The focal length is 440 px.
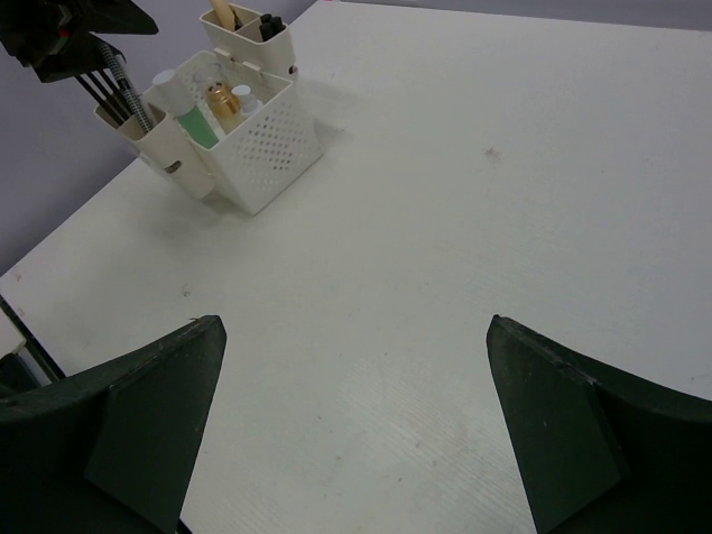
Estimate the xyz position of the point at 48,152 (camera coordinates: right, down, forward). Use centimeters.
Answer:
(-41.8, -15.6, 59.0)

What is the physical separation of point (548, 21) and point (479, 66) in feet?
0.39

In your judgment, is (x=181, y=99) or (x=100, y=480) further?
(x=181, y=99)

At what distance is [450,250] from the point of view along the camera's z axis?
40.7 centimetres

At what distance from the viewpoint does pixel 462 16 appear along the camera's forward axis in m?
0.64

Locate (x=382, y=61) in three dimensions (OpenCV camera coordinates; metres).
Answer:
(0.038, -0.292, 0.624)

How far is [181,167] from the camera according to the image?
44.8 centimetres

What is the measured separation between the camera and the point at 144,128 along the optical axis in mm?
447

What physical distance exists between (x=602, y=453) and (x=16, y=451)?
93mm

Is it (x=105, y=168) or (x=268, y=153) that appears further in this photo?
(x=105, y=168)

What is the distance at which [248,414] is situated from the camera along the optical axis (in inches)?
14.39

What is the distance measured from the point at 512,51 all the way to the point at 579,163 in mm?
220

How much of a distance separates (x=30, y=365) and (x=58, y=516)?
50.2 cm

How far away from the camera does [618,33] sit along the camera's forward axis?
1.712ft

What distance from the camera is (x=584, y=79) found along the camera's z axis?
491mm

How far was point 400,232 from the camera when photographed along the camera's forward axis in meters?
0.43

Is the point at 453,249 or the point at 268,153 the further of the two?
the point at 268,153

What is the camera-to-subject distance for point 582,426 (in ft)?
0.28

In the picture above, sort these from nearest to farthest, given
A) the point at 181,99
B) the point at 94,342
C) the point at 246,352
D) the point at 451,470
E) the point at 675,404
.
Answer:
the point at 675,404 < the point at 451,470 < the point at 246,352 < the point at 94,342 < the point at 181,99

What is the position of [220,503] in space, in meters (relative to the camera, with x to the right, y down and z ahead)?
(-0.102, 0.177, 0.329)

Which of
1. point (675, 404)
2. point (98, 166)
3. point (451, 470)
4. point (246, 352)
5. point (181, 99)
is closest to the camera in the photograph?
point (675, 404)

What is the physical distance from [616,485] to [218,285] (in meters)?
0.43

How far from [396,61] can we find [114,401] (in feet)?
2.05
